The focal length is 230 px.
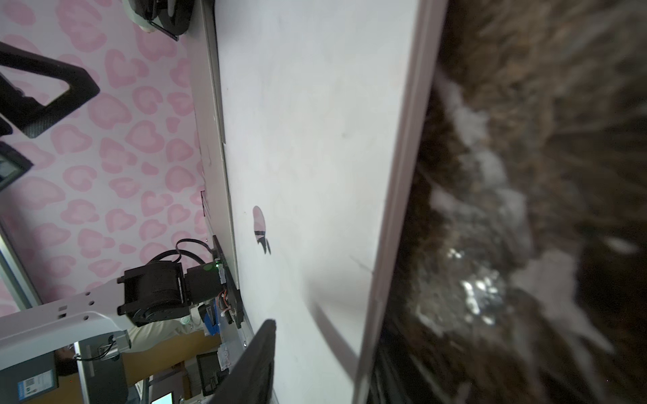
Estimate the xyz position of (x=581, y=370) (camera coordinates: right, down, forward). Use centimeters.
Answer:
(5.2, 3.1, 4.5)

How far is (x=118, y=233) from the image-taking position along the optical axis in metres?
0.601

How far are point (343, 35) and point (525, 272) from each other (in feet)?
0.229

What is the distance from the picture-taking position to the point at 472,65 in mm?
52

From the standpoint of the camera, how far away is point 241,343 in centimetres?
41.3

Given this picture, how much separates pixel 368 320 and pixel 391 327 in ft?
0.051

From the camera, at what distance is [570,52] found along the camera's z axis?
0.040 m

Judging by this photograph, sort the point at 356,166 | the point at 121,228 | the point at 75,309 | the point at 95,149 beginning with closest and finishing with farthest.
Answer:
the point at 356,166, the point at 75,309, the point at 95,149, the point at 121,228

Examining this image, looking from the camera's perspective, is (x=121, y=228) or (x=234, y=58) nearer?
(x=234, y=58)

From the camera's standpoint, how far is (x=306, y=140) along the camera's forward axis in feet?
0.282

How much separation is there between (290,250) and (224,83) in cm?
15.6

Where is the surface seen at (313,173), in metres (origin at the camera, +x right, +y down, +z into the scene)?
(-0.003, -0.010, 0.086)

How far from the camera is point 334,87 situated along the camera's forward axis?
0.067 metres

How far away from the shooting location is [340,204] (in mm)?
77

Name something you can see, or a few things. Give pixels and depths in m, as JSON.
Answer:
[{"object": "white laptop", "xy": [315, 139], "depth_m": 0.081}]

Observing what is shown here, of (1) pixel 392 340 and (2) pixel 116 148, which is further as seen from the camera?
(2) pixel 116 148

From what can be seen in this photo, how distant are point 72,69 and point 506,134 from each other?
0.232 m

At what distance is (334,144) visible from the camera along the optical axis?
72 mm
